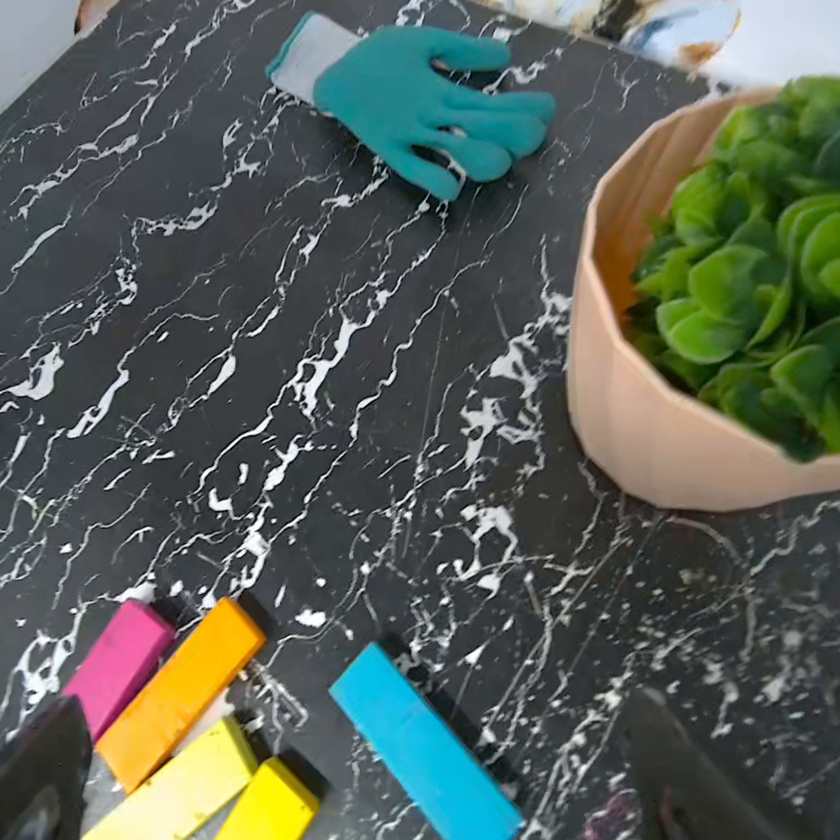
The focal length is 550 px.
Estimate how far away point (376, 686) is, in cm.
24.7
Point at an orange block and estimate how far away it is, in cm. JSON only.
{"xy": [224, 640], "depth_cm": 26.7}
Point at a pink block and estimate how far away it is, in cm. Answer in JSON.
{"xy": [120, 661], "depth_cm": 27.2}
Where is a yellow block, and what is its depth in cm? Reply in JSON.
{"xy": [197, 783], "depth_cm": 24.7}
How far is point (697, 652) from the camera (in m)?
0.244
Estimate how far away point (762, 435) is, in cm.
15.6
